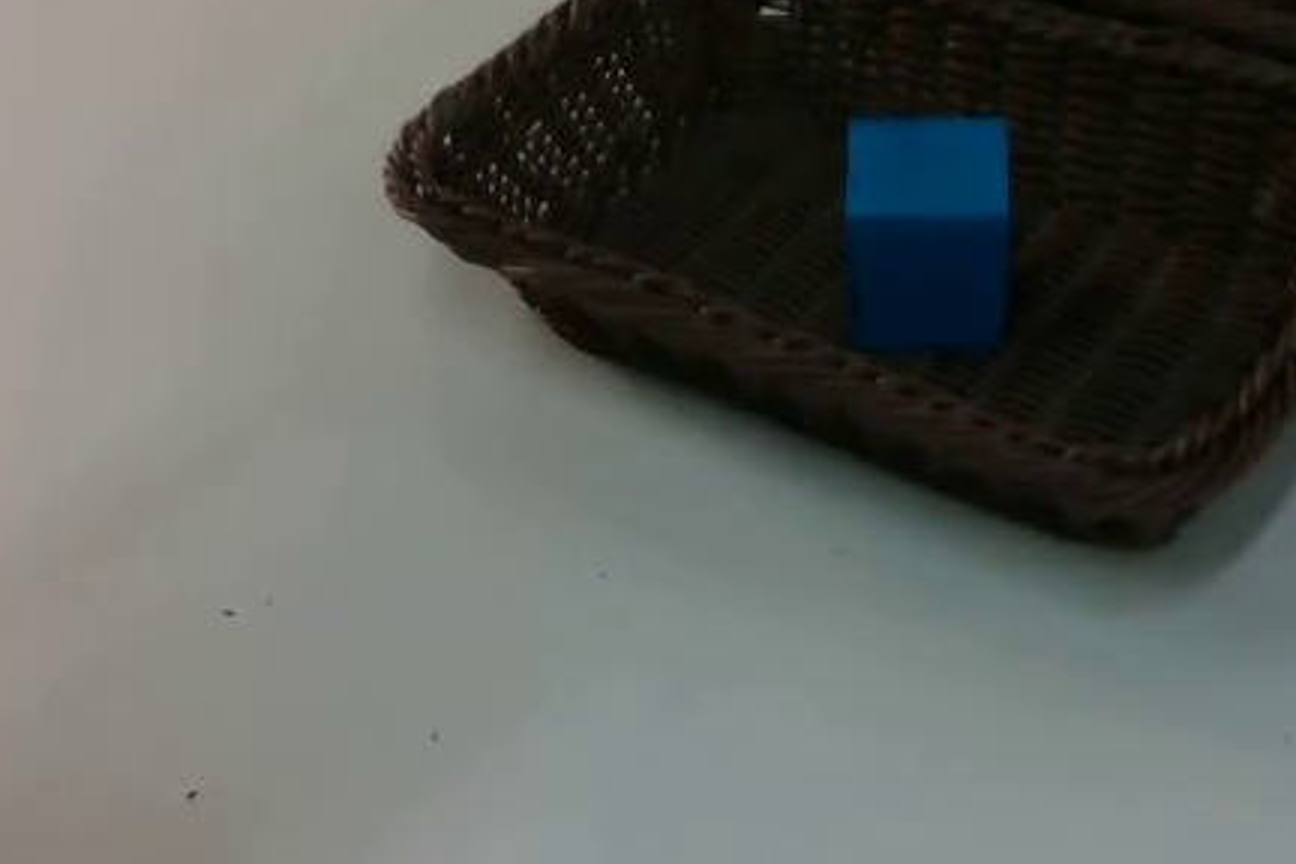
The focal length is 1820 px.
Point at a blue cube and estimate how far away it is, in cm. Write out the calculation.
Position in the image: (925, 229)
Endpoints: (928, 118), (928, 349)
Apparent size = 349 − 118 = 231 px
Physical size ≈ 6.9 cm
Depth = focal length × physical size ÷ apparent size = 1820 × 6.9 ÷ 231 = 54.4 cm
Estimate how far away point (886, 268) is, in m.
0.551
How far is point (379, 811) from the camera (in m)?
0.485
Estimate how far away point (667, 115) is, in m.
0.650
